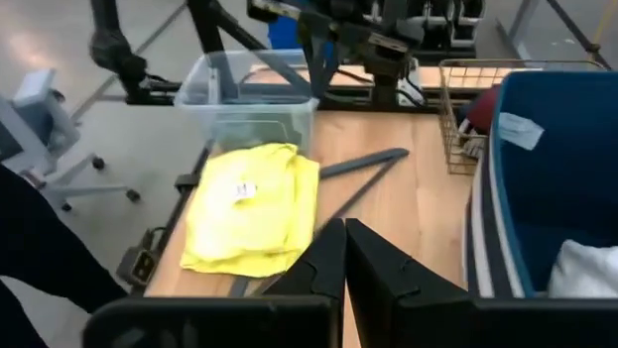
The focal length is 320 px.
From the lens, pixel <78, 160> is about 1.936 metres away.
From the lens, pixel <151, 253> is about 0.514 metres away.
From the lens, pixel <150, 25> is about 3.185 metres away.
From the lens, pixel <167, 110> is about 2.190 metres away.
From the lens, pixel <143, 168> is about 1.847 metres away.
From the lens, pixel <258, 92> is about 0.733 metres away.
